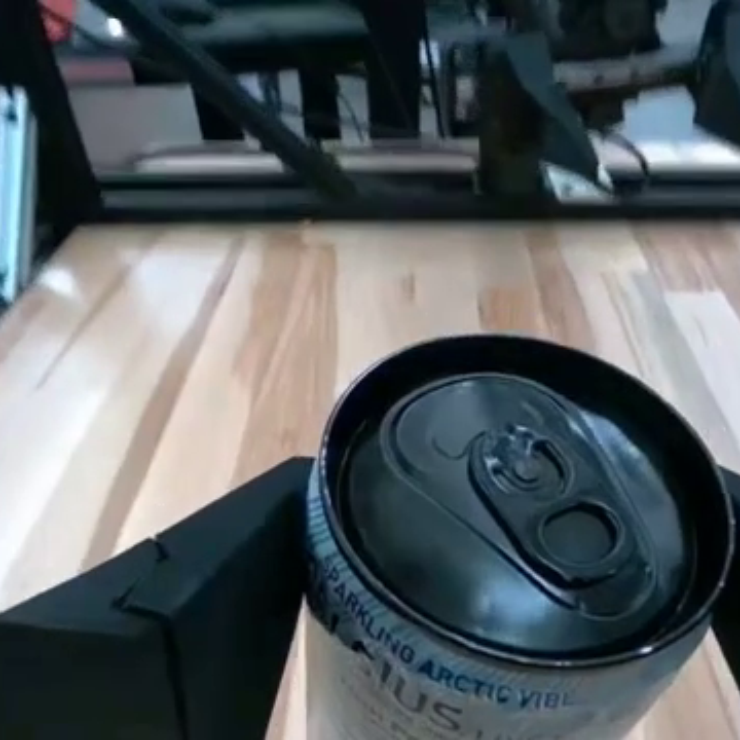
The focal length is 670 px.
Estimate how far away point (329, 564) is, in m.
0.08
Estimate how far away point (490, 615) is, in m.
0.08
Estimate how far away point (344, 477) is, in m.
0.09
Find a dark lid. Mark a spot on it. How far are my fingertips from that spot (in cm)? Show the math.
Where the fingertips would meet: pixel (501, 488), depth ≈ 10.9 cm
Dark lid: pixel (508, 516), depth ≈ 8.6 cm
Forward = object depth − fingertip depth = 8.6 − 10.9 = -2.3 cm
Right of the fingertips ≈ -0.1 cm
Down from the fingertips ≈ 0.0 cm
Straight-line distance = √(forward² + right² + down²) = √((-2.3)² + (-0.1)² + 0.0²) = 2.3 cm
